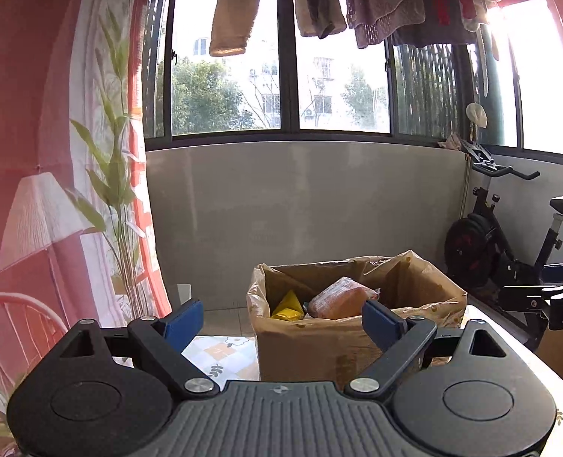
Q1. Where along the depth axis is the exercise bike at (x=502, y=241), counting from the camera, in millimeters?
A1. 1273 millimeters

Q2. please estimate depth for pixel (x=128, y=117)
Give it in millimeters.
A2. 641 millimeters

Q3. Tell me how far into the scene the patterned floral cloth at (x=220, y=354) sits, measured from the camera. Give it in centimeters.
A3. 56.9 centimeters

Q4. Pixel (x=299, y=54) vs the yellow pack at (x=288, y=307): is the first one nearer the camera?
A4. no

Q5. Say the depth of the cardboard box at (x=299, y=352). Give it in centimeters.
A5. 32.0 centimeters

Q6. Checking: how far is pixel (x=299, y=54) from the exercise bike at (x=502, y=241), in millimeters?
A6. 1672 millimeters

